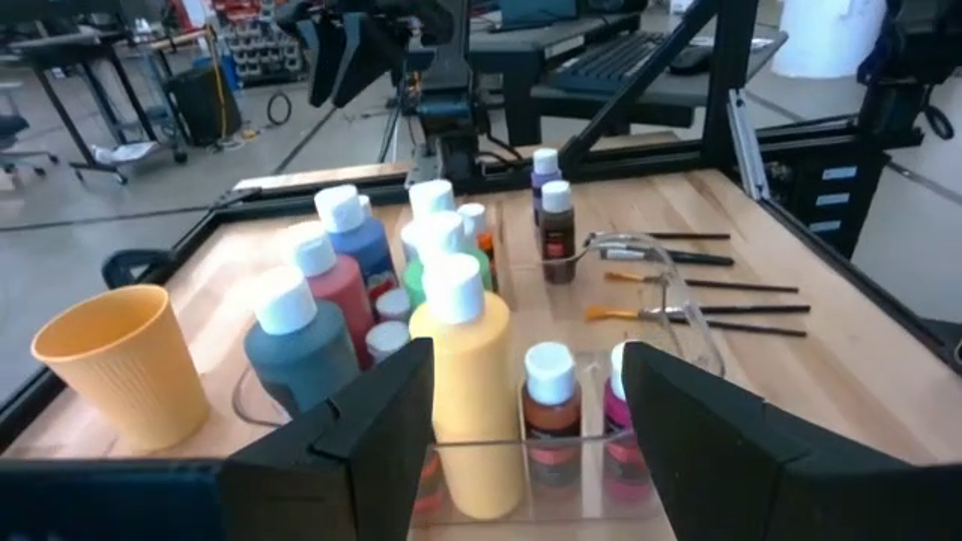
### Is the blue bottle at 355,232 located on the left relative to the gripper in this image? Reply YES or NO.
YES.

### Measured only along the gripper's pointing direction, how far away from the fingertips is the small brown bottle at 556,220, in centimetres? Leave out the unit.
35.0

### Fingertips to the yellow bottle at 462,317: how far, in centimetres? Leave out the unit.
11.4

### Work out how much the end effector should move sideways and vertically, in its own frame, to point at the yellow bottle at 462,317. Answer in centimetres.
2.1 to the left and 3.9 down

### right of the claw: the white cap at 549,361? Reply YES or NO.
YES.

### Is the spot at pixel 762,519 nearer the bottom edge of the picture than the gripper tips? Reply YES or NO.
YES.

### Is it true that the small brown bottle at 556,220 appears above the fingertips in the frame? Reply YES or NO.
YES.

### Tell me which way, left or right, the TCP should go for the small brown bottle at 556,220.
right

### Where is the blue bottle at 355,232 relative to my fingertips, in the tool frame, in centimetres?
9.5 to the left, 2.6 down and 21.0 forward

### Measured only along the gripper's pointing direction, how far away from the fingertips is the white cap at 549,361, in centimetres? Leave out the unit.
12.9

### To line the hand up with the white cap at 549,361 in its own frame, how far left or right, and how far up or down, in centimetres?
2.3 to the right and 7.5 down

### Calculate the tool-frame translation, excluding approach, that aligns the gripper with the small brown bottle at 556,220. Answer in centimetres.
5.5 to the right and 5.2 down

